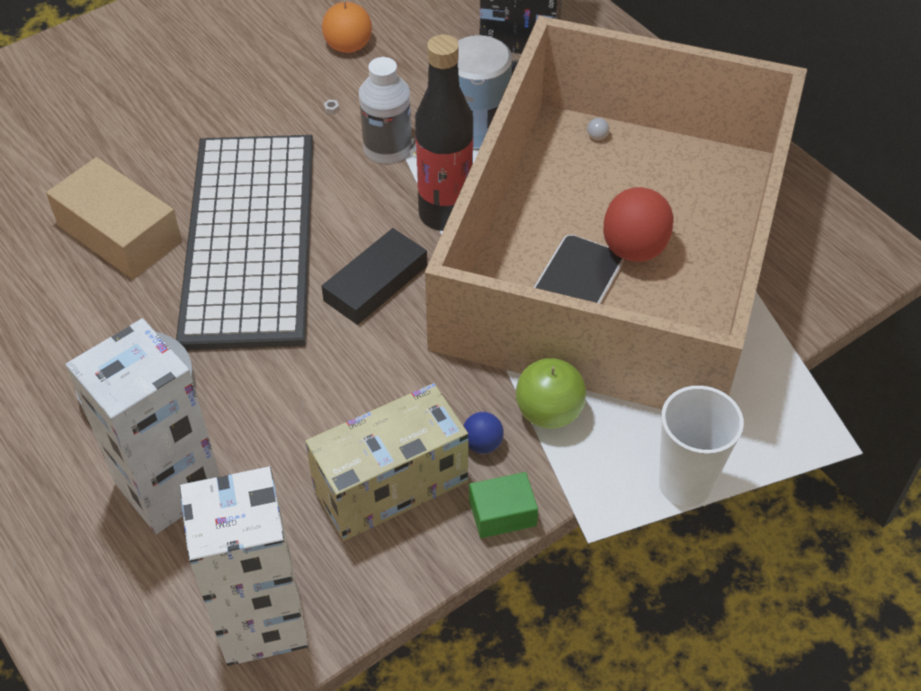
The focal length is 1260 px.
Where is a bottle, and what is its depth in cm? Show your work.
Position in the image: (385, 113)
Opposite edges: (382, 57), (388, 162)
Size in pixels = √((388 - 382)² + (162 - 57)²) = 105 px
Actual size ≈ 12.3 cm
Distance from the camera = focal length × actual size / size in pixels = 1260 × 12.3 / 105 = 147.6 cm
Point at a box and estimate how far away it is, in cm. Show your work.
Position in the image: (114, 217)
Opposite edges: (63, 179), (166, 253)
Size in pixels = √((166 - 63)² + (253 - 179)²) = 127 px
Actual size ≈ 13.6 cm
Distance from the camera = focal length × actual size / size in pixels = 1260 × 13.6 / 127 = 134.9 cm
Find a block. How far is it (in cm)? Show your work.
Position in the image: (503, 505)
Opposite edges: (472, 511), (535, 497)
Size in pixels = √((535 - 472)² + (511 - 497)²) = 65 px
Actual size ≈ 5.8 cm
Distance from the camera = focal length × actual size / size in pixels = 1260 × 5.8 / 65 = 112.4 cm
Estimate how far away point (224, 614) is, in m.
1.002
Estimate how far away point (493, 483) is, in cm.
114.8
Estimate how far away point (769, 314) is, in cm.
130.9
